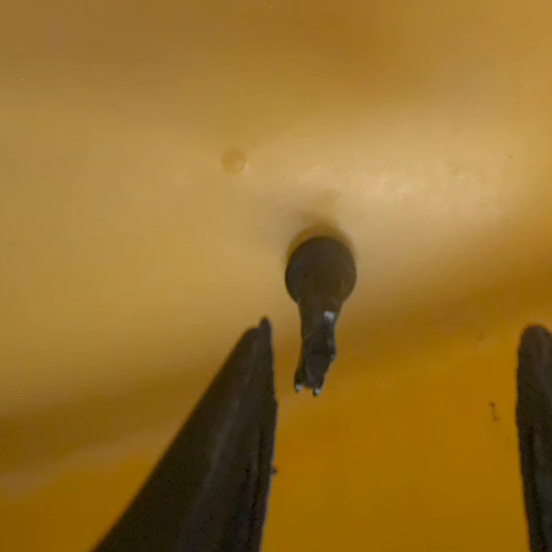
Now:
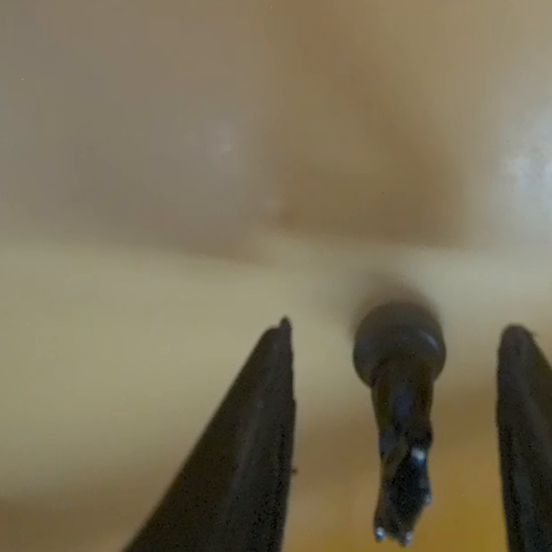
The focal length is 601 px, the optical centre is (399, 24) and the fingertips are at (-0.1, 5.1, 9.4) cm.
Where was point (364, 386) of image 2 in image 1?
[292, 301]
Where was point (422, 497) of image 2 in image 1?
[330, 356]
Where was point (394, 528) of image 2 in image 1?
[308, 383]
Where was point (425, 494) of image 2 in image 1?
[332, 354]
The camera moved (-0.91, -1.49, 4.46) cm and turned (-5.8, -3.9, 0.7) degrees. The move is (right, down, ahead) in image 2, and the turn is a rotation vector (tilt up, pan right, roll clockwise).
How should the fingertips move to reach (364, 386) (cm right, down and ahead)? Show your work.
In image 1: (292, 301)
Lens distortion: small
Corrected for the turn = (292, 301) rotated by (5.8, 3.9, -0.7) degrees = (340, 229)
Disparity in y = 229 - 386 = -157 px
Pixels from centre = 229 - 24 = 205 px
Depth = (focal length · move down - pixels from centre · move ahead) / disparity = (601 · (-1.49) - 205 · 4.46) / (-157) = (-895.49 - 914.3) / (-157) = -1809.79 / (-157) = 11.5 cm
Right of the camera ≈ -0.7 cm
Down from the camera ≈ 6.5 cm
Offset = (right, down, depth) - fingertips = (-0.7, 6.5, 11.5) - (-0.1, 5.1, 9.4) = (-0.6, 1.4, 2.1) cm
Would the fingertips close on that exact spot? no
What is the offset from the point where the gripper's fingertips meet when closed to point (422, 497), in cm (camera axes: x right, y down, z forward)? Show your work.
In image 1: (330, 356)
Lens distortion: small
Corrected for the turn = (330, 356) rotated by (5.8, 3.9, -0.7) degrees = (377, 280)
Disparity in y = 280 - 497 = -217 px
Pixels from centre = 280 - 24 = 256 px
Depth = (focal length · move down - pixels from centre · move ahead) / disparity = (601 · (-1.49) - 256 · 4.46) / (-217) = (-895.49 - 1141.76) / (-217) = -2037.25 / (-217) = 9.4 cm
Right of the camera ≈ 0.4 cm
Down from the camera ≈ 6.9 cm
Offset = (right, down, depth) - fingertips = (0.4, 6.9, 9.4) - (-0.1, 5.1, 9.4) = (0.5, 1.8, 0.0) cm
Would the fingertips close on that exact spot? maybe
